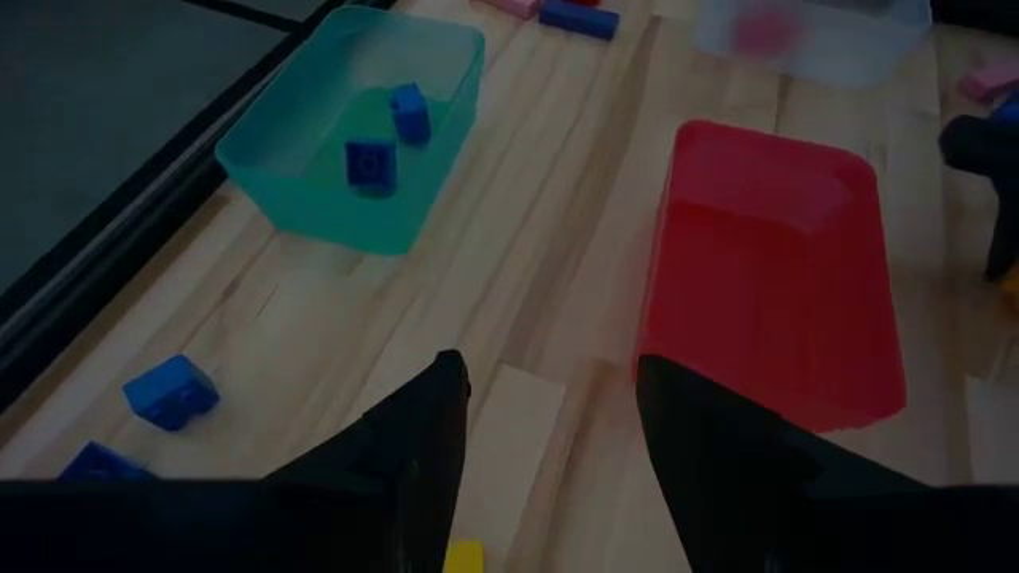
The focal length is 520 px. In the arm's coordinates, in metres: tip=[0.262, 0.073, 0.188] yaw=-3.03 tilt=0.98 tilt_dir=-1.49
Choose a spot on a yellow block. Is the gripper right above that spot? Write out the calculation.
Yellow block: pixel (468, 549)
Spot straight below the gripper: (519, 546)
Gap right in the picture ≈ -0.026 m
Gap up in the picture ≈ -0.003 m
Picture right, in the arm's axes = (cos(yaw), sin(yaw)) = (cos(-3.03), sin(-3.03)) = (-0.994, -0.111)
Picture up, in the arm's axes = (-sin(yaw), cos(yaw)) = (0.111, -0.994)
Move = gap right × picture right + gap up × picture up = -0.026 × (-0.994, -0.111) + (-0.003) × (0.111, -0.994) = (0.026, 0.006) m
New position = tip + move = (0.262, 0.073) + (0.026, 0.006) = (0.288, 0.079) m
Length of the move = √(0.026² + 0.006²) = 0.027 m
Lined up (within 0.02 m)? 0.027 ≥ 0.02, so no
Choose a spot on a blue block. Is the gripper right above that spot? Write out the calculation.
Blue block: pixel (171, 395)
Spot straight below the gripper: (519, 546)
Gap right in the picture ≈ -0.185 m
Gap up in the picture ≈ 0.066 m
Picture right, in the arm's axes = (cos(yaw), sin(yaw)) = (cos(-3.03), sin(-3.03)) = (-0.994, -0.111)
Picture up, in the arm's axes = (-sin(yaw), cos(yaw)) = (0.111, -0.994)
Move = gap right × picture right + gap up × picture up = -0.185 × (-0.994, -0.111) + 0.066 × (0.111, -0.994) = (0.191, -0.045) m
New position = tip + move = (0.262, 0.073) + (0.191, -0.045) = (0.453, 0.028) m
Length of the move = √(0.191² + (-0.045)²) = 0.196 m
Lined up (within 0.02 m)? 0.196 ≥ 0.02, so no
